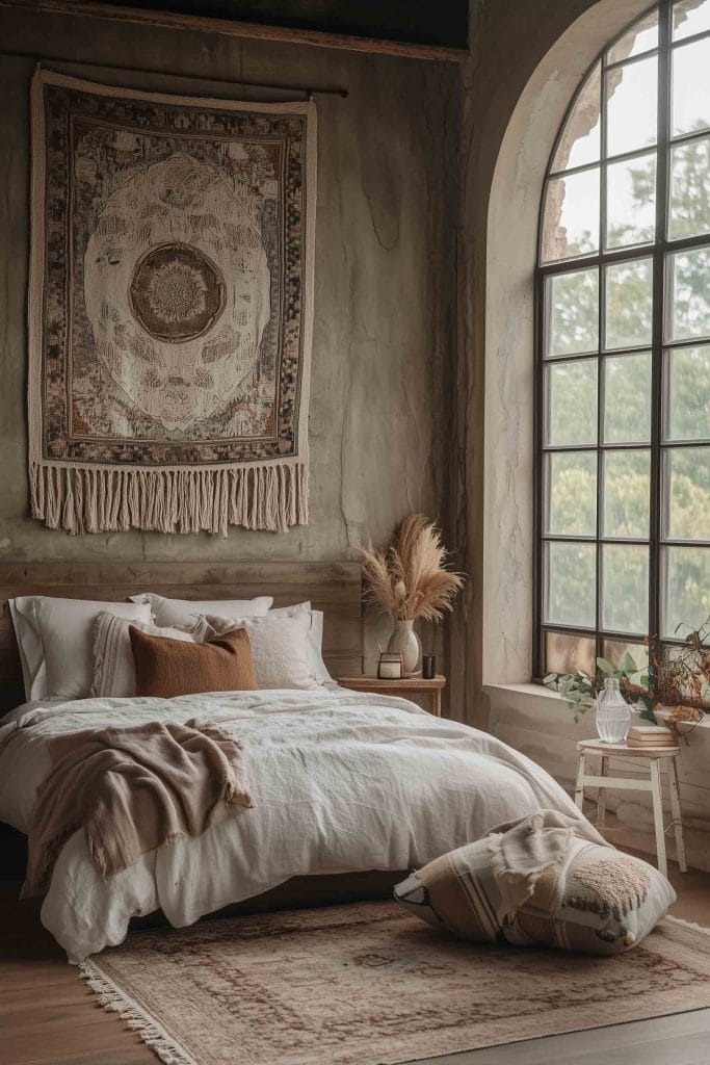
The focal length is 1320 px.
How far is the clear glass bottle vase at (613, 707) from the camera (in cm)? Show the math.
Edges: (614, 677), (611, 744)
Actual span ≈ 25.6 cm
Span in the image = √((614 - 611)² + (744 - 677)²) = 67 px
Distance from the camera = focal length · actual span / span in the image = 1320 · 25.6 / 67 = 504.4 cm
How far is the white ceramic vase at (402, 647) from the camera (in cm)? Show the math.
Edges: (402, 620), (405, 676)
Actual span ≈ 26.3 cm
Span in the image = √((405 - 402)² + (676 - 620)²) = 56 px
Distance from the camera = focal length · actual span / span in the image = 1320 · 26.3 / 56 = 619.9 cm
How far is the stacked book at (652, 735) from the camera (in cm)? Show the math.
Edges: (627, 737), (677, 737)
Actual span ≈ 18.5 cm
Span in the image = 677 - 627 = 50 px
Distance from the camera = focal length · actual span / span in the image = 1320 · 18.5 / 50 = 488.4 cm
